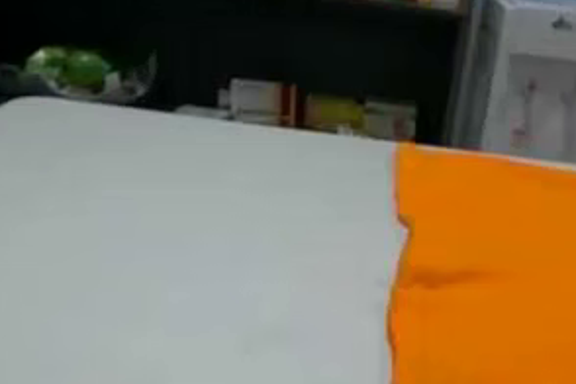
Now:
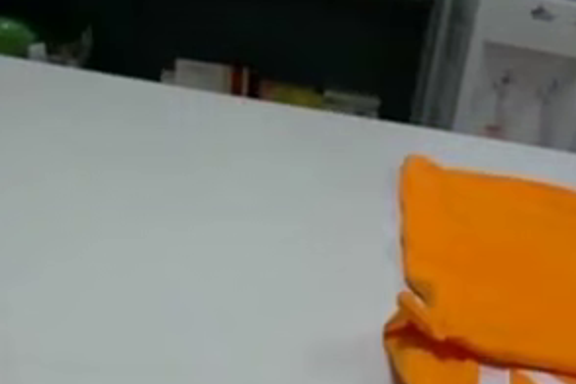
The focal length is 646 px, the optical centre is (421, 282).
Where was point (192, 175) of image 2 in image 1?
[267, 199]
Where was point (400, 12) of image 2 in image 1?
[432, 30]
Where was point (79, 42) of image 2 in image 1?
[146, 65]
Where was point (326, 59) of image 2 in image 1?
[366, 73]
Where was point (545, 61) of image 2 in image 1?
[568, 68]
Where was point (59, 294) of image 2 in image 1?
[192, 287]
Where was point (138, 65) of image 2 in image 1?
[197, 86]
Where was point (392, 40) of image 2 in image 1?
[427, 52]
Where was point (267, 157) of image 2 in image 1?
[320, 182]
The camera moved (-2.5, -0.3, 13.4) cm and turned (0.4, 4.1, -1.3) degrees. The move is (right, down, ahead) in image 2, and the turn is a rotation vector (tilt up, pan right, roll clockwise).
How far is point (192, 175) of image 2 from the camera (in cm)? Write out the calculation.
Match in image 1: (267, 199)
Lens distortion: small
Without the rotation = (267, 199) rotated by (-0.4, -4.1, 1.3) degrees = (219, 198)
Parallax in x = 219 - 192 = 27 px
Pixels from centre = 219 - 421 = -202 px
Depth = (focal length · move right - pixels from centre · move ahead) / parallax = (646 · (-2.5) - (-202) · 13.4) / 27 = (-1615 - (-2706.8)) / 27 = 1091.8 / 27 = 40.4 cm
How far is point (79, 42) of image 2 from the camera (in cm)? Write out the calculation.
Match in image 1: (146, 65)
Lens distortion: small
Without the rotation = (146, 65) rotated by (-0.4, -4.1, 1.3) degrees = (96, 56)
Parallax in x = 96 - 79 = 17 px
Pixels from centre = 96 - 421 = -325 px
Depth = (focal length · move right - pixels from centre · move ahead) / parallax = (646 · (-2.5) - (-325) · 13.4) / 17 = (-1615 - (-4355)) / 17 = 2740 / 17 = 161.2 cm
